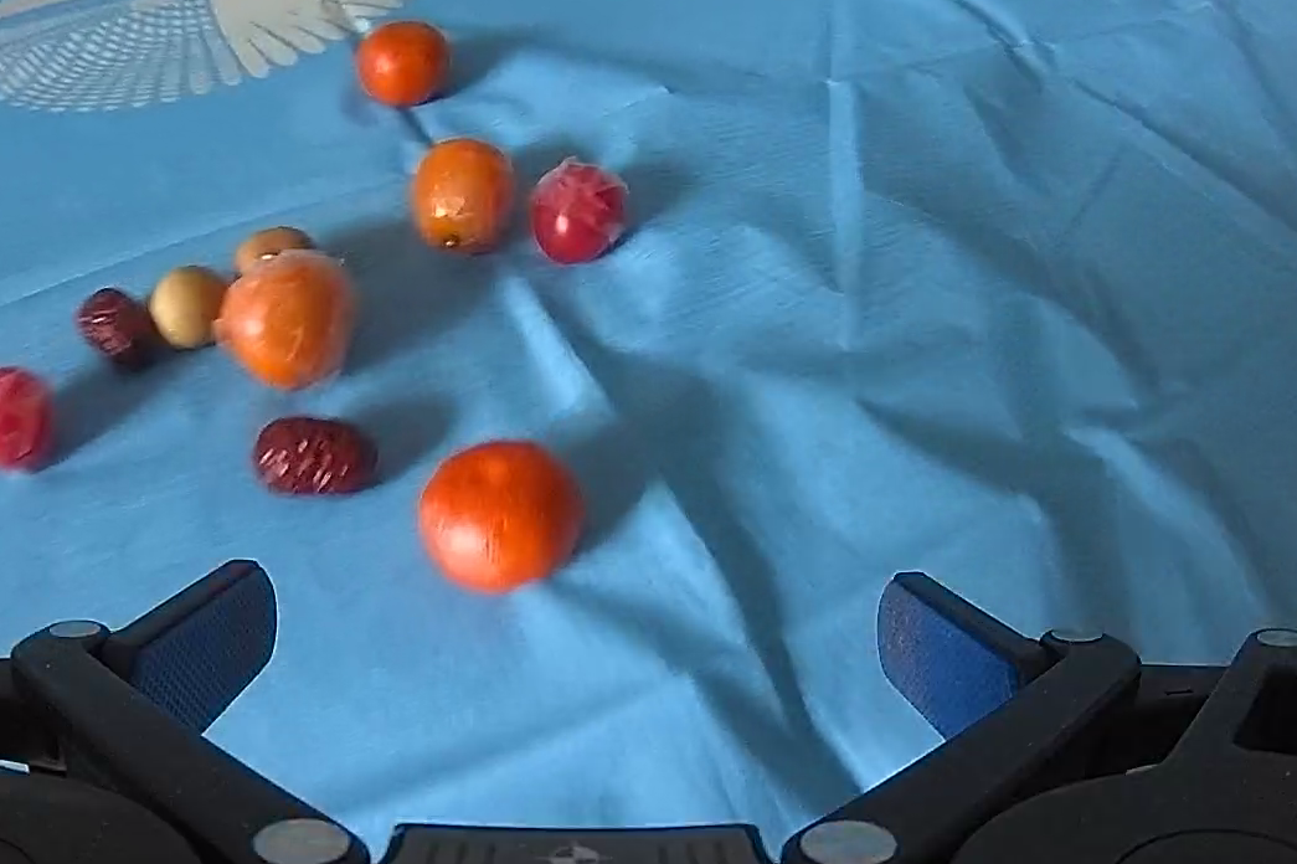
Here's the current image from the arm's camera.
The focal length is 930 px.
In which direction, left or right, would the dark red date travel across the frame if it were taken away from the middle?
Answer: Left.
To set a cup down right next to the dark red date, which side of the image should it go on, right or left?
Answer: Left.
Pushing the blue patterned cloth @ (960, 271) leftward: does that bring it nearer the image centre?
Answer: Yes.
